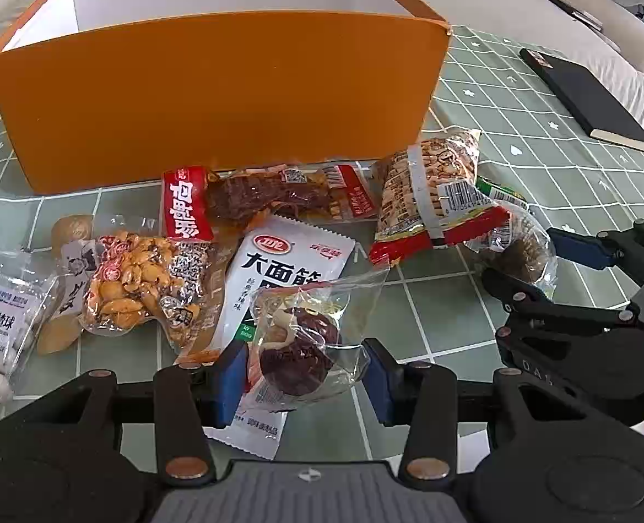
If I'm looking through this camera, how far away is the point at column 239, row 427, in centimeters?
around 17.1 centimetres
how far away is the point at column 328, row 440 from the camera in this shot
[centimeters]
around 18.0 centimetres
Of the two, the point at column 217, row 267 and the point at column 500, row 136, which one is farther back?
the point at column 500, row 136
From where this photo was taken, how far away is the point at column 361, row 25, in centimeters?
around 20.9 centimetres
